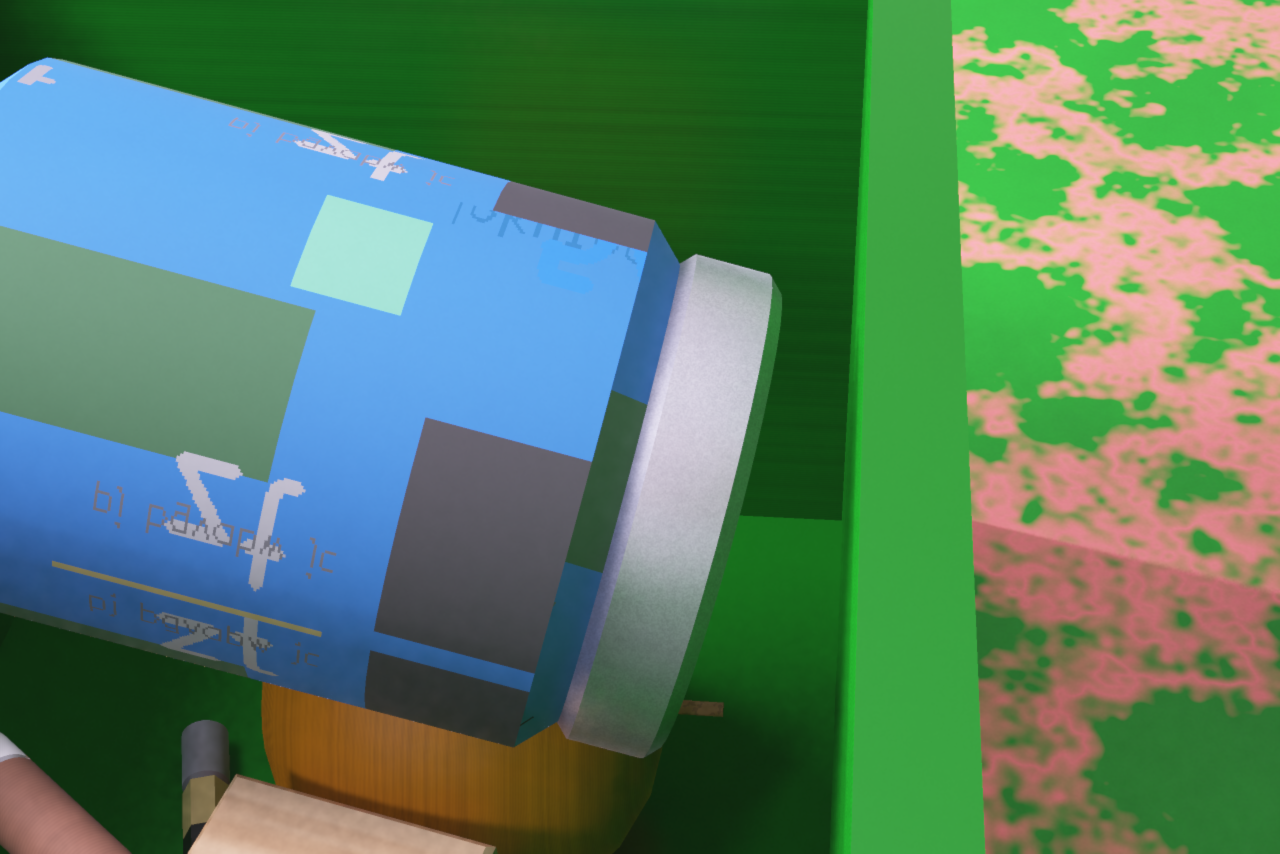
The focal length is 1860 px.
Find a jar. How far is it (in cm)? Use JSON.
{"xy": [362, 415], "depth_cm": 23.1}
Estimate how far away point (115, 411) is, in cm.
23.1
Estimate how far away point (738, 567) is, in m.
0.411
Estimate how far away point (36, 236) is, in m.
0.232
